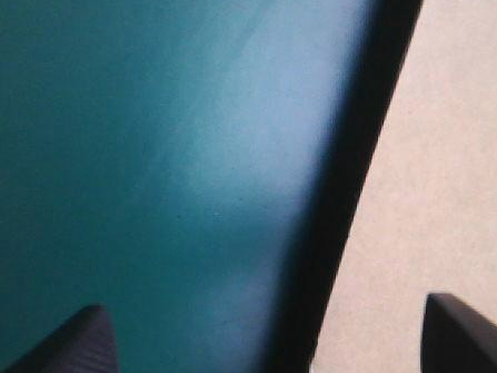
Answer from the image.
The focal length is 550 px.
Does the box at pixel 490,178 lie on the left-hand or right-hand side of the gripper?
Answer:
Right.
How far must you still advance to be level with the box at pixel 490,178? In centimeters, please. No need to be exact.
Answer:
10 cm in the pointing direction.
